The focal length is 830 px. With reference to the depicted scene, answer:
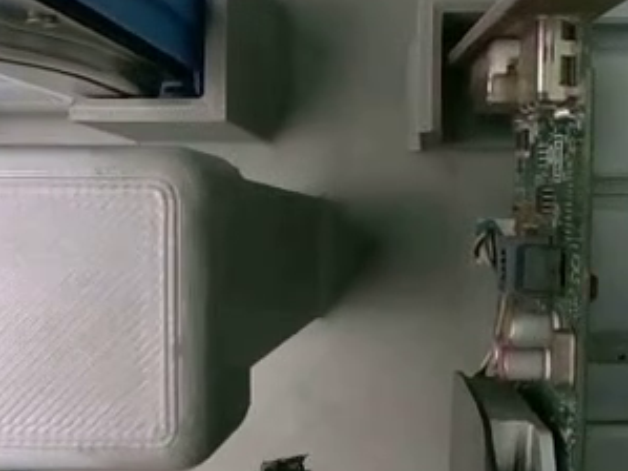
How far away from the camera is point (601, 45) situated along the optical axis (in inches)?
7.99

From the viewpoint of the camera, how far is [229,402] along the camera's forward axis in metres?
0.079

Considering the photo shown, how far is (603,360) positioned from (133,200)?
164 millimetres

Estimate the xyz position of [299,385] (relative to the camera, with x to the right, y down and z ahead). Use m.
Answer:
(-0.003, 0.038, 0.213)

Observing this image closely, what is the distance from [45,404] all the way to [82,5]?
0.074 m

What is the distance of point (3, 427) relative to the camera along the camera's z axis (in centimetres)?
7.4

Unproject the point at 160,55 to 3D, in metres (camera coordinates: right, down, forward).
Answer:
(-0.029, -0.034, 0.163)

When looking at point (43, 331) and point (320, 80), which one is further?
point (320, 80)

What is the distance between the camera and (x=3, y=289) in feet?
0.241

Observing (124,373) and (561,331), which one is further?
(561,331)

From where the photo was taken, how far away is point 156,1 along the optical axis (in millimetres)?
155

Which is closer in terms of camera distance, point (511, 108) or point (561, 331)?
point (561, 331)

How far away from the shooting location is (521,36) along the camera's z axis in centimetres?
13.4

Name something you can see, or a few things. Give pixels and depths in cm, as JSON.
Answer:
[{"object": "gpu", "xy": [547, 213], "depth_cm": 14.0}]

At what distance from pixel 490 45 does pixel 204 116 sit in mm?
62

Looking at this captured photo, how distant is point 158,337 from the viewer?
7.2cm

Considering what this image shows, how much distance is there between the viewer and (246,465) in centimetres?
21.5

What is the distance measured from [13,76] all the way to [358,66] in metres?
0.086
